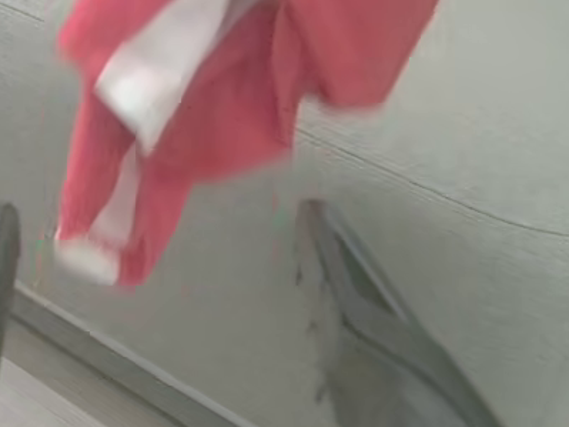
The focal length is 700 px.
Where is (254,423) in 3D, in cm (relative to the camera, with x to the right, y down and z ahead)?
(-2.4, 14.9, 52.0)

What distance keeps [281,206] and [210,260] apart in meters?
0.07

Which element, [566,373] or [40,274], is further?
[40,274]

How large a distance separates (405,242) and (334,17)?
20.1 cm

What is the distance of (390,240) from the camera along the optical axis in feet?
1.35

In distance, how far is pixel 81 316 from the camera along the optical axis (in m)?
0.54

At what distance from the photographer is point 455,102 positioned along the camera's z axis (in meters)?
0.44

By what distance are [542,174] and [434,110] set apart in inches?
2.74

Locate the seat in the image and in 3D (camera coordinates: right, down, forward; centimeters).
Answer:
(495,117), at (12.6, -5.9, 44.2)

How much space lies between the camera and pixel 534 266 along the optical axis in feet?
1.33

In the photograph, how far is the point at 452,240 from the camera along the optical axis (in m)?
0.40

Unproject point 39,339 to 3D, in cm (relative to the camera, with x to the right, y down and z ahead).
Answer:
(-24.1, 12.4, 67.1)

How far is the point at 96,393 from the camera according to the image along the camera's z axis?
2.110 ft

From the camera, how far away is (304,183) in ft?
1.37

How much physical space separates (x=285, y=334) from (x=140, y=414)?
240 mm

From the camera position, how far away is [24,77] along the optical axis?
46.2 cm
